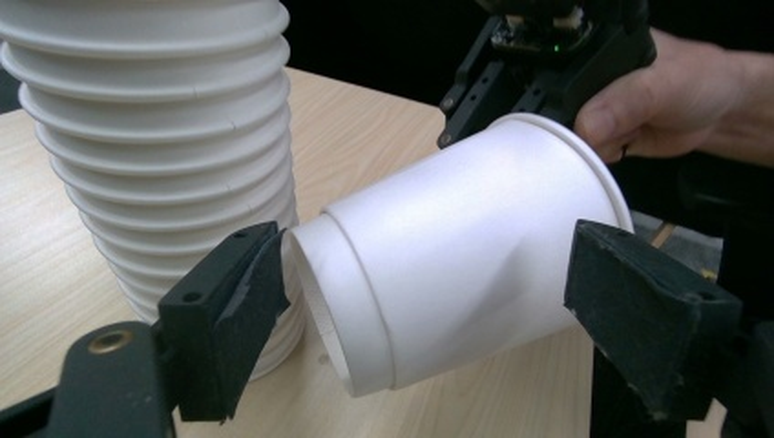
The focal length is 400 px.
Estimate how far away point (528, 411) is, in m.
0.225
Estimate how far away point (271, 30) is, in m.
0.130
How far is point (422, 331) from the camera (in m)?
0.126
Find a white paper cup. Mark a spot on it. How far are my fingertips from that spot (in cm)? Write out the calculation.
Where the fingertips would meet: at (420, 245), depth ~ 11.4 cm
White paper cup: at (433, 254), depth ~ 12.5 cm
Ahead = object depth - fingertip depth = 12.5 - 11.4 = 1.1 cm
Right of the fingertips ~ 0.5 cm
Down from the fingertips ~ 0.4 cm
Total distance = sqrt(ahead**2 + right**2 + down**2) = sqrt(1.1**2 + 0.5**2 + 0.4**2) = 1.3 cm
